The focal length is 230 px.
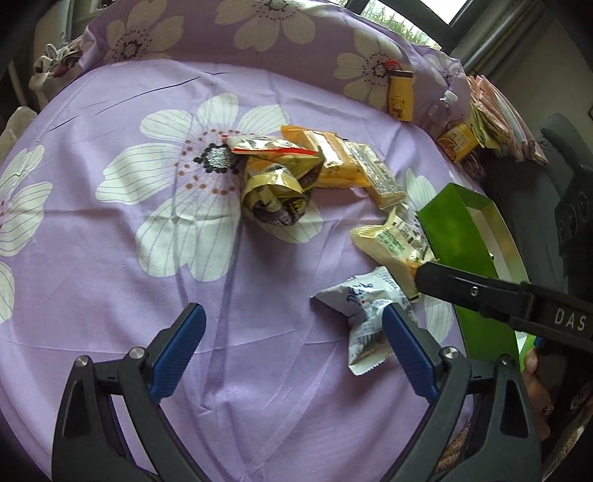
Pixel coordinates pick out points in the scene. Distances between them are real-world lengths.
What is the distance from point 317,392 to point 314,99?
422mm

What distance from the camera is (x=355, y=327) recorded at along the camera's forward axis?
0.148 meters

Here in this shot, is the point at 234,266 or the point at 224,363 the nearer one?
the point at 224,363

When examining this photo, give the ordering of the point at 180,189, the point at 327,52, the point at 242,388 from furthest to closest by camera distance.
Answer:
1. the point at 327,52
2. the point at 180,189
3. the point at 242,388

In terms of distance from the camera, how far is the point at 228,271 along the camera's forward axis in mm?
161

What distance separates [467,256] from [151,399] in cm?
29.9

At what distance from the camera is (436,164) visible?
1.387 ft

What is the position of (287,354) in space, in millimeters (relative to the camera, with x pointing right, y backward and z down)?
(-7, -146, 79)

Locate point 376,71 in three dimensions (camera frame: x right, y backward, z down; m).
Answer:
(0.201, -0.429, -0.434)

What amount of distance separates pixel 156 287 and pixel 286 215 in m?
0.113

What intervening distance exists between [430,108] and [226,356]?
71.6cm

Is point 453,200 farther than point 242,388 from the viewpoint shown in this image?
Yes

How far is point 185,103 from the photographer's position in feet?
0.760

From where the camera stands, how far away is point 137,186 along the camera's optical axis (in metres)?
0.161

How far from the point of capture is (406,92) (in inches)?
17.17

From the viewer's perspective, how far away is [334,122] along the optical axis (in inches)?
13.04

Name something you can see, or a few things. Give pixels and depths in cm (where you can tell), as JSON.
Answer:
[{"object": "clear bottle", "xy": [441, 111]}, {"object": "small orange carton", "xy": [458, 143], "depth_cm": 50.1}, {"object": "dark chair", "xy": [550, 165]}, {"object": "yellow bottle", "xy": [400, 96], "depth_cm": 44.6}]

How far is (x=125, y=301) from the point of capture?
120 millimetres
